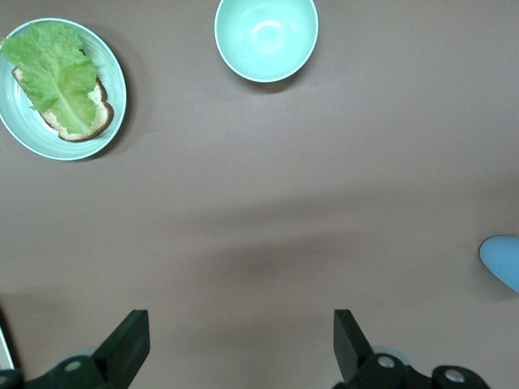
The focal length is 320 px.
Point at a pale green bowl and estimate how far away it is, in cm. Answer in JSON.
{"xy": [265, 38], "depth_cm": 44.6}
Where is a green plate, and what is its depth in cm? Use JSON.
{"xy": [22, 121], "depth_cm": 47.5}
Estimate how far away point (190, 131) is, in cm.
48.3
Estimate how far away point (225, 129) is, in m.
0.48
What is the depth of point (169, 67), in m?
0.47
